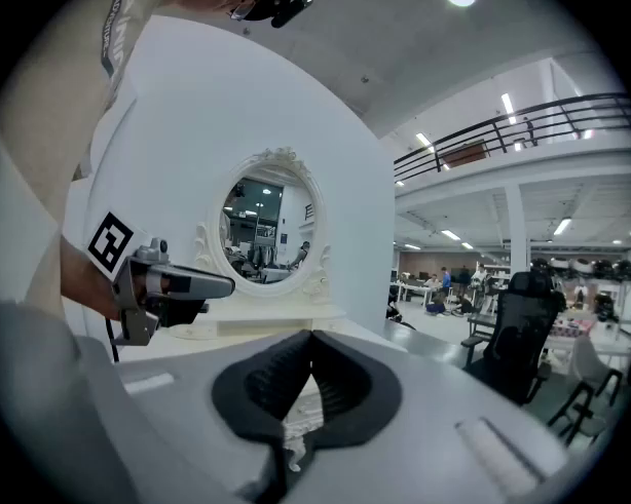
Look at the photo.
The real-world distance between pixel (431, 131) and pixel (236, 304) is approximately 560.8 centimetres.
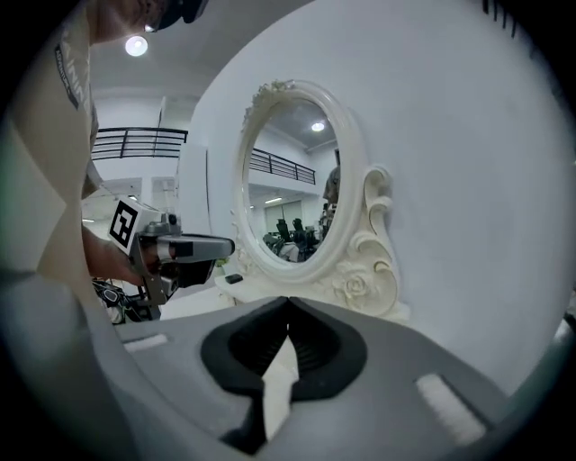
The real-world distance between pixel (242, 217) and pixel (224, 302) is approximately 41.1 centimetres.
